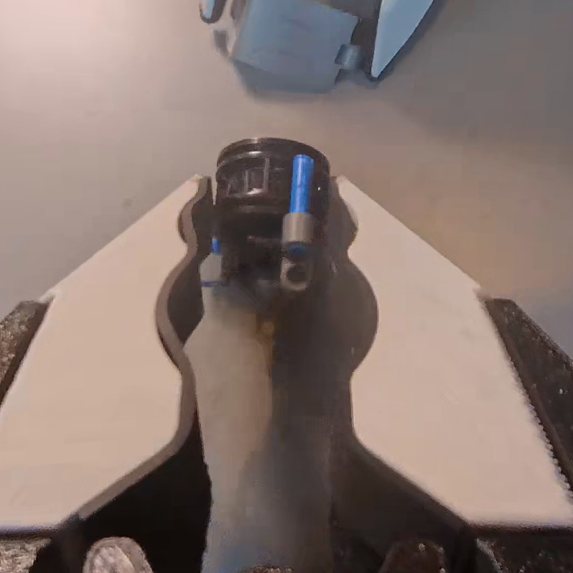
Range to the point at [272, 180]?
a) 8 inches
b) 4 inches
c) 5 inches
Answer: c
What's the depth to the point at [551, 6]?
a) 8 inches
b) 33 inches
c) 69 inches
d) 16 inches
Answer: a
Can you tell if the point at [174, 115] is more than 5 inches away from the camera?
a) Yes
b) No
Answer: a
